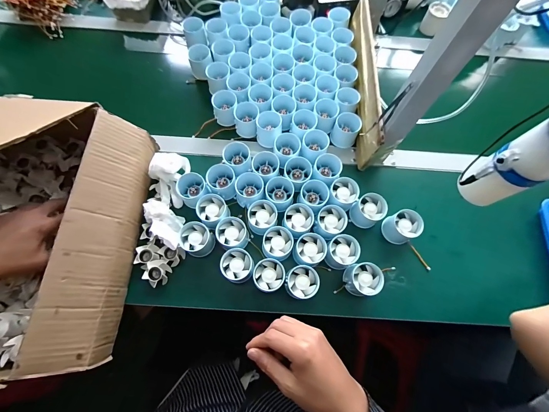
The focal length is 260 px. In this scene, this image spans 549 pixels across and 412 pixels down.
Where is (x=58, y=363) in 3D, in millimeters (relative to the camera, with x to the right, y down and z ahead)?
(-288, 210, 348)

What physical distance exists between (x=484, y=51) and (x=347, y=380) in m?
0.878

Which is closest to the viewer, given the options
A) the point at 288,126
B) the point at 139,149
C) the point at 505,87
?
the point at 139,149

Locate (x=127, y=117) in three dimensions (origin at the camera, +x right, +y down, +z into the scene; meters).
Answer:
(-0.527, -0.316, 0.936)

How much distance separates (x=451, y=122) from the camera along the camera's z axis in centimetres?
108.9

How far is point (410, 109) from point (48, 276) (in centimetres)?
57.0

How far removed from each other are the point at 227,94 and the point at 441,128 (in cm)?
100.5

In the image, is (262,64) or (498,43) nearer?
(262,64)

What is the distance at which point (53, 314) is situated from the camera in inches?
13.77

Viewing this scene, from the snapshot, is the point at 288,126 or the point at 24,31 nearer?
the point at 288,126

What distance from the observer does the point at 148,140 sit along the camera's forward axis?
49.5cm

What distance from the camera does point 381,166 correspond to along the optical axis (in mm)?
557

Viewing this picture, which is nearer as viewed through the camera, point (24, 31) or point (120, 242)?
point (120, 242)

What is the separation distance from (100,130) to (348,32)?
57.6cm

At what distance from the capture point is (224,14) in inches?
25.27

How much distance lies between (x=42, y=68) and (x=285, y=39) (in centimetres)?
72.7

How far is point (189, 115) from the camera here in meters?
0.935

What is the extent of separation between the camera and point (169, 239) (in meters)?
0.458

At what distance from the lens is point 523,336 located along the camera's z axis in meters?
0.349

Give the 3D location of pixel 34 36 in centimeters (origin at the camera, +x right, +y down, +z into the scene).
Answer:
(-65.9, -46.6, 71.7)

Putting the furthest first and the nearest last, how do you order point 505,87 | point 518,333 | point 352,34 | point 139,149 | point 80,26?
point 505,87 → point 80,26 → point 352,34 → point 139,149 → point 518,333

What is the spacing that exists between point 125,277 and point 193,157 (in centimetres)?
25.8

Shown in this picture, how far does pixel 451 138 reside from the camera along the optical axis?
1.105 metres
